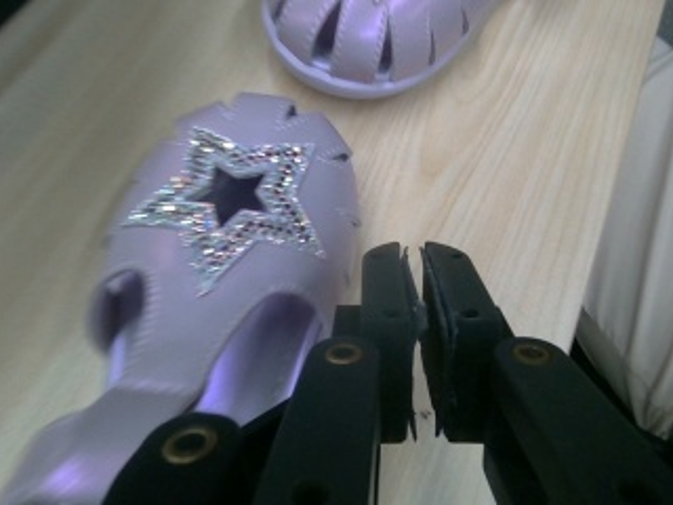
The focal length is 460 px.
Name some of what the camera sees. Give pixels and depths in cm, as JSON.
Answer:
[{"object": "lilac sandal", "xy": [240, 240], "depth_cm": 10.8}, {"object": "glittery rhinestone star", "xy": [228, 205], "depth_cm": 11.2}]

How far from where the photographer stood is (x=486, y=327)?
7.5 centimetres

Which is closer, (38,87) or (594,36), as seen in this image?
(38,87)

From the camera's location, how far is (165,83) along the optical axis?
17.6 centimetres

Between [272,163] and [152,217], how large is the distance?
0.033 meters

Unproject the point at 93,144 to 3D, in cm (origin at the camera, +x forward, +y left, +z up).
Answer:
(16.7, 8.5, 3.8)

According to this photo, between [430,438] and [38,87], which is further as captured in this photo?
[38,87]

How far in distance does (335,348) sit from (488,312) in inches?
1.07

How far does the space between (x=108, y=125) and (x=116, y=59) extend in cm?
2.8

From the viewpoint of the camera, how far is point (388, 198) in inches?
6.71

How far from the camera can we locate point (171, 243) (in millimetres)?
105

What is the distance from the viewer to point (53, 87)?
171 mm

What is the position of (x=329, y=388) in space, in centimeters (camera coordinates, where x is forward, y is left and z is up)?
(6.4, 0.1, -1.9)

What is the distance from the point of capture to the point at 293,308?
11.0 cm

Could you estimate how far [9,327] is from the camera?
0.147 m

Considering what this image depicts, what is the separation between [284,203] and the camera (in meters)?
0.116

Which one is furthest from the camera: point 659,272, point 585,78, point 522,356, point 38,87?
point 659,272

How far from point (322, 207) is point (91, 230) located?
87 millimetres
